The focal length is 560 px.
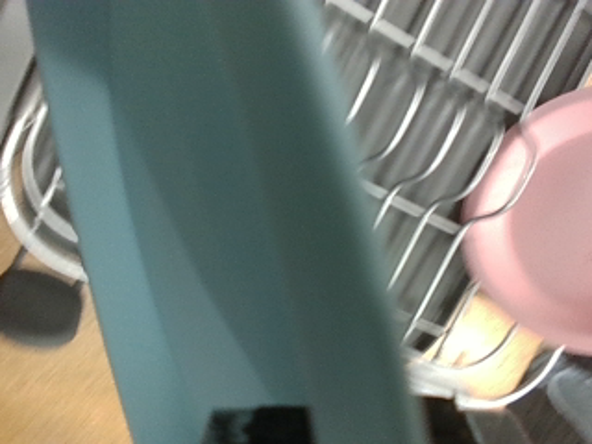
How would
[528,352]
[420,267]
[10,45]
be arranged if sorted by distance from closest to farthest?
1. [10,45]
2. [420,267]
3. [528,352]

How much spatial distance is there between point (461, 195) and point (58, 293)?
252 millimetres

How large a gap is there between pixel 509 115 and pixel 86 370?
359 millimetres

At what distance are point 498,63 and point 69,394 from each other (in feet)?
1.28

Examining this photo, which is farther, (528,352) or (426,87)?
(528,352)

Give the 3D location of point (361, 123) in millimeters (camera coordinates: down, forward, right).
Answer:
(-64, 367, 36)

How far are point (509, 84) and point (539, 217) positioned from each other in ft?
0.30

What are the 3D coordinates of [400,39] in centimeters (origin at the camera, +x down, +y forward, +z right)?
(-11.3, 35.4, 5.9)

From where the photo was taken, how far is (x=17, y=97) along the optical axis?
0.23 m

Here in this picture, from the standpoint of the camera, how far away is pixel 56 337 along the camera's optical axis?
24.0cm

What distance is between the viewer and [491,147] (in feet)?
1.25

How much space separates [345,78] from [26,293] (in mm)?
217

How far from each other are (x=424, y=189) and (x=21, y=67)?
261mm

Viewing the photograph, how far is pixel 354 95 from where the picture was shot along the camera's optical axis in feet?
1.18

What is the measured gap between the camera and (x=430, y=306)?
42.4 cm

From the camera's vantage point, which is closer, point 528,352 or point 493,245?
point 493,245

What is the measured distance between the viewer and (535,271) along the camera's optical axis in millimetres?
377

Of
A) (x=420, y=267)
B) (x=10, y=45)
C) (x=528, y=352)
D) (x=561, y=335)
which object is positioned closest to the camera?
(x=10, y=45)

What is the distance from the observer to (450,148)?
388 mm

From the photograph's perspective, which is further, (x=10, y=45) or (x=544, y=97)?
(x=544, y=97)

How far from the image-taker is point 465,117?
1.260 ft

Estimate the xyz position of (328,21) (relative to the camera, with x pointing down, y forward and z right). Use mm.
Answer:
(-120, 340, 14)

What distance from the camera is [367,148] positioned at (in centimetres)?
37.3
